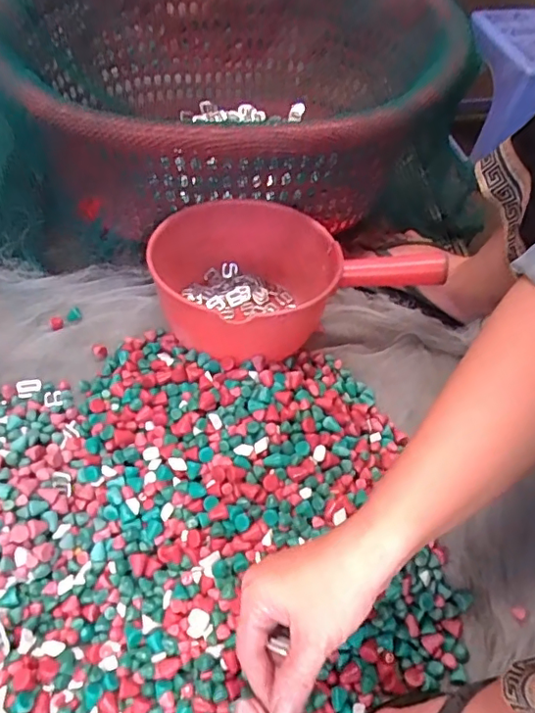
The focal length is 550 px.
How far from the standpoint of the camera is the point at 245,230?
0.619m

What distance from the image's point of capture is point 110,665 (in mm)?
420

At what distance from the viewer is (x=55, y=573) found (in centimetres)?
44.3

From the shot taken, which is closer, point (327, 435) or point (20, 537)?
point (20, 537)

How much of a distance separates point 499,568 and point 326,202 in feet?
1.359

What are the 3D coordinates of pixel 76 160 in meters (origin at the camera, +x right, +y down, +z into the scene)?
(-0.200, -0.206, 0.574)

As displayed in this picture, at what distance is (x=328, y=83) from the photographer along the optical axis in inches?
31.91

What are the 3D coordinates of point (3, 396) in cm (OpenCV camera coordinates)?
(-26.2, 4.0, 53.7)

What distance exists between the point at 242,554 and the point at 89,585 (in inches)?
5.04

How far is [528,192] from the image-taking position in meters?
0.460

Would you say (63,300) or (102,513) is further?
(63,300)

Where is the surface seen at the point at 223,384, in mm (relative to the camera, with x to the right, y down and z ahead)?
(-42, 27, 527)

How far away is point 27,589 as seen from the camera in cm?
42.7

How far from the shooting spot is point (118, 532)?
1.532 feet

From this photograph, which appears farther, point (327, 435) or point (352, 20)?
point (352, 20)

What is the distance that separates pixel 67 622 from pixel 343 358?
0.356m

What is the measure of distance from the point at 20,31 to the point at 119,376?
1.267ft

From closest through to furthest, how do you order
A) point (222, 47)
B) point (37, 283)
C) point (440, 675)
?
point (440, 675) < point (37, 283) < point (222, 47)

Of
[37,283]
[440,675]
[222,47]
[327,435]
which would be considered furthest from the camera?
[222,47]

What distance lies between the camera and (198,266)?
626 millimetres

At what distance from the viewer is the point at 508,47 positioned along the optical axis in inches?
36.03

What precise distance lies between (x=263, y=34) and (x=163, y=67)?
0.149 m

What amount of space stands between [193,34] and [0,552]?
0.717 m
